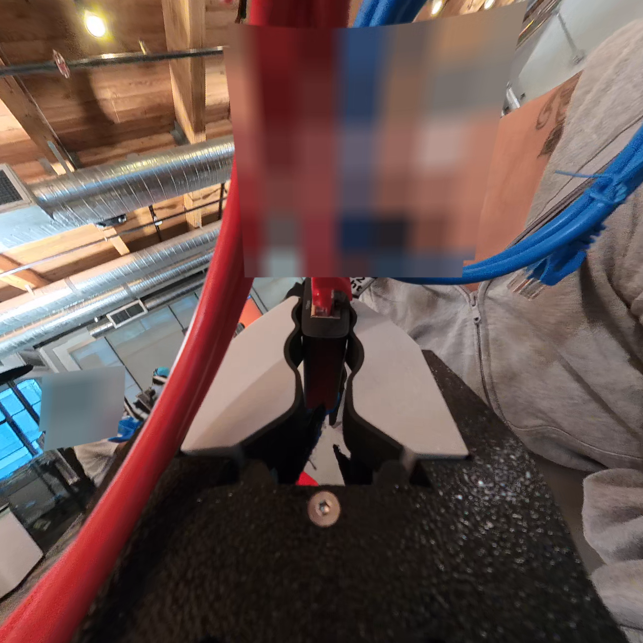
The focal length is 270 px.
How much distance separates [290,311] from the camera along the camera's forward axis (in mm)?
114

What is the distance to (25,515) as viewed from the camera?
330.7 centimetres

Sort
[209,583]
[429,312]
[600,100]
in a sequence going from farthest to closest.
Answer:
1. [429,312]
2. [600,100]
3. [209,583]

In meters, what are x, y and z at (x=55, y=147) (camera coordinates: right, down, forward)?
(-2.070, -1.355, 2.101)

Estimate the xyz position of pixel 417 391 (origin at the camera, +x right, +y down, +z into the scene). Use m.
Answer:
(0.028, 0.020, 0.078)

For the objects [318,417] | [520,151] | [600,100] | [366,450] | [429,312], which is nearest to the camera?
[366,450]

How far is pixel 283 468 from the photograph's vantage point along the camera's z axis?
0.292 ft

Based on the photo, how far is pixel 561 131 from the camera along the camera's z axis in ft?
0.64

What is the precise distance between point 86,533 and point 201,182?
3285mm

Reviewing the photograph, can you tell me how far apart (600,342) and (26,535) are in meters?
5.27

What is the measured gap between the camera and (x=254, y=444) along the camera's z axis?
0.212 feet

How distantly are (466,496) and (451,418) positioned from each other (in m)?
0.02

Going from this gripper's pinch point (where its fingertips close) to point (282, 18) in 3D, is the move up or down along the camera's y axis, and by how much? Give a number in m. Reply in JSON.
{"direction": "up", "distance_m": 0.048}

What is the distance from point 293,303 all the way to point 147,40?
10.991 ft

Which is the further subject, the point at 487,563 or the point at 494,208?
the point at 494,208

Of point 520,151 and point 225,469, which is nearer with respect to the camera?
point 225,469

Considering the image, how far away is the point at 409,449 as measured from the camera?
2.49 inches

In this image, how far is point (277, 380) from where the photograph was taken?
0.08 metres

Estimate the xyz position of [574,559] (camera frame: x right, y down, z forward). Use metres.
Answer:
(0.044, 0.041, 0.047)

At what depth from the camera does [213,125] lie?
3263 millimetres

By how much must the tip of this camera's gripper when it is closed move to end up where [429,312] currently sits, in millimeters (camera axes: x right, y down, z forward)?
(124, 0, 168)

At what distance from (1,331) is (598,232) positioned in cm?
567.3

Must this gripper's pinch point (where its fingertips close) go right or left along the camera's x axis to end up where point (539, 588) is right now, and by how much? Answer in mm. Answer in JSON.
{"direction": "right", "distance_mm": 33}

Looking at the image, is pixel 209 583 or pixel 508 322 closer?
pixel 209 583

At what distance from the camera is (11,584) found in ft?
9.08

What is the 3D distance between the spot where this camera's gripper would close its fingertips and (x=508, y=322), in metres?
0.18

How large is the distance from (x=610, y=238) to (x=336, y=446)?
1.310 ft
